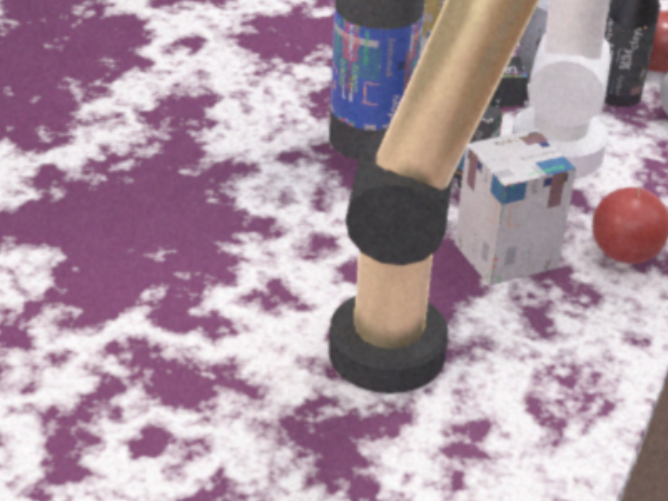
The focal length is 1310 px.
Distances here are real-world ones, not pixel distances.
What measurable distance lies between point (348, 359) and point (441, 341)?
0.080m

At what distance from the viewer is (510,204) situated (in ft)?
3.768

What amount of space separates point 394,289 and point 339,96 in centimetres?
34.0

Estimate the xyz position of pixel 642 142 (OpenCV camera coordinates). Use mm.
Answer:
(333, -116, 1403)

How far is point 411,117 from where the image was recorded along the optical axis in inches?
37.41

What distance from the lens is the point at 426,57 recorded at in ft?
3.049

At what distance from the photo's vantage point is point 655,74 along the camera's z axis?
1.520m

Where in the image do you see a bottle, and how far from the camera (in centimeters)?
(376, 5), 124.0 centimeters

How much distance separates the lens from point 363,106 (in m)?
1.311

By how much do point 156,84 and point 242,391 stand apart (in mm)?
488

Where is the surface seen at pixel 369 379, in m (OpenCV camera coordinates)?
(0.030, 0.106, 1.078)

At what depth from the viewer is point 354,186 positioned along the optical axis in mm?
996

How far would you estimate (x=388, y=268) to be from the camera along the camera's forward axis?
1.029 meters

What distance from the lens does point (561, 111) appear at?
129.8 cm
